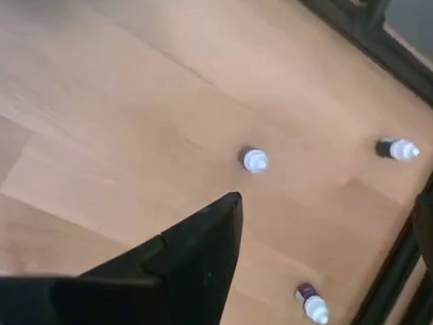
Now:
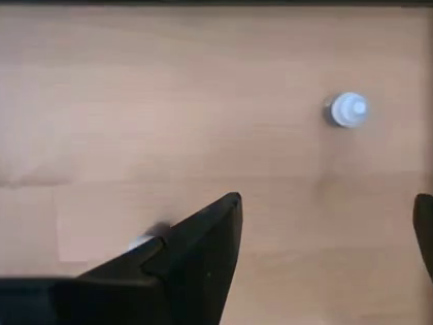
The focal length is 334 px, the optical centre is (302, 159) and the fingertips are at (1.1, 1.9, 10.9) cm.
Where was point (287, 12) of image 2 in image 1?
[388, 79]
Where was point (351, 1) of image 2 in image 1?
[423, 96]
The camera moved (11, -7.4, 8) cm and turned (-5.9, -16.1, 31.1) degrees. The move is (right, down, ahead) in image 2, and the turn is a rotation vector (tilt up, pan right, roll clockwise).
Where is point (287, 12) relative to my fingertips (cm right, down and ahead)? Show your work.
Match in image 1: (388, 79)
Lens distortion: small
With the camera's turn undone = (388, 79) rotated by (5.9, 16.1, -31.1) degrees = (425, -32)
Shift in x = 425 - 287 = 138 px
Pixels from centre = 425 - 302 = 123 px
Depth = (focal length * move right - pixels from centre * move ahead) / shift = (334 * 11 - 123 * 8) / 138 = (3674 - 984) / 138 = 2690 / 138 = 19.5 cm
Right of the camera = (x - centre x) * depth / focal length = (287 - 302) * 19.5 / 334 = -0.9 cm
Down from the camera = (y - centre y) * depth / focal length = (12 - 159) * 19.5 / 334 = -8.6 cm
Offset = (right, down, depth) - fingertips = (-0.9, -8.6, 19.5) - (1.1, 1.9, 10.9) = (-2.0, -10.5, 8.6) cm
Between the fingers? no
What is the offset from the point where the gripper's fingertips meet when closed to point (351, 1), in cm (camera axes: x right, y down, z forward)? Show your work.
Match in image 1: (423, 96)
Lens distortion: small
With the camera's turn undone = (423, 96) rotated by (5.9, 16.1, -31.1) degrees = (473, -42)
Shift in x = 473 - 351 = 122 px
Pixels from centre = 473 - 302 = 171 px
Depth = (focal length * move right - pixels from centre * move ahead) / shift = (334 * 11 - 171 * 8) / 122 = (3674 - 1368) / 122 = 2306 / 122 = 18.9 cm
Right of the camera = (x - centre x) * depth / focal length = (351 - 302) * 18.9 / 334 = 2.8 cm
Down from the camera = (y - centre y) * depth / focal length = (1 - 159) * 18.9 / 334 = -8.9 cm
Offset = (right, down, depth) - fingertips = (2.8, -8.9, 18.9) - (1.1, 1.9, 10.9) = (1.7, -10.8, 8.0) cm
Between the fingers? no
